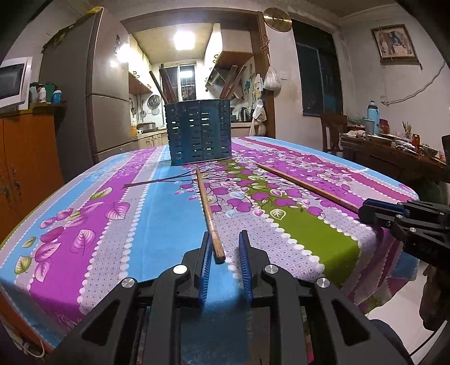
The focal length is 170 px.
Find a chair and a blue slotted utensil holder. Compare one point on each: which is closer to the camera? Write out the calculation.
Chair: pixel (332, 129), depth ≈ 165.6 cm
Blue slotted utensil holder: pixel (200, 131), depth ≈ 35.6 cm
Compare the depths: 35.6 < 165.6
Closer: blue slotted utensil holder
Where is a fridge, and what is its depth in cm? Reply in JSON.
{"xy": [93, 107], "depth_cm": 65.9}
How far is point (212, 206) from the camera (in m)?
0.19
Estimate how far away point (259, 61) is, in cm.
140.9
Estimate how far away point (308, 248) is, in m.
0.12
